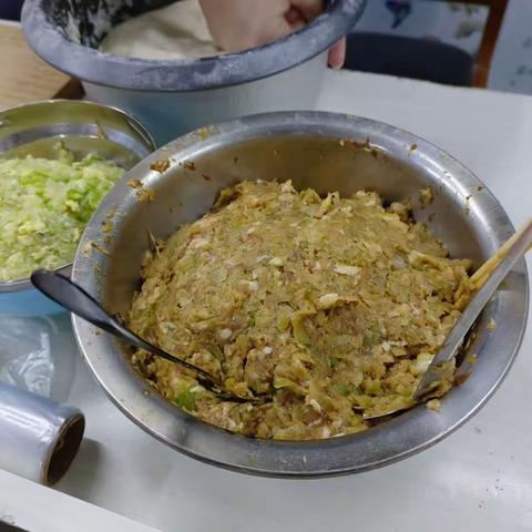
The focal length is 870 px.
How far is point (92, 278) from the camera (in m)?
0.55
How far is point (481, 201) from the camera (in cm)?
57.1
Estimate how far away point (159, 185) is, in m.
0.61
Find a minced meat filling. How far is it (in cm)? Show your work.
Pixel: (298, 308)
Edge pixels: (129, 321), (454, 298)
Size in the image = √((454 − 129)² + (321 − 298)²) = 326 px
Actual size ≈ 20.6 cm
Distance = focal length × actual size ÷ size in the image = 870 × 20.6 ÷ 326 = 55.0 cm
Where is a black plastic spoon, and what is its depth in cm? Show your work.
Pixel: (114, 327)
Edge pixels: (32, 274), (263, 400)
Size in the image = √((263 − 32)² + (400 − 274)²) = 263 px
Actual size ≈ 14.2 cm
Distance = focal length × actual size ÷ size in the image = 870 × 14.2 ÷ 263 = 47.0 cm
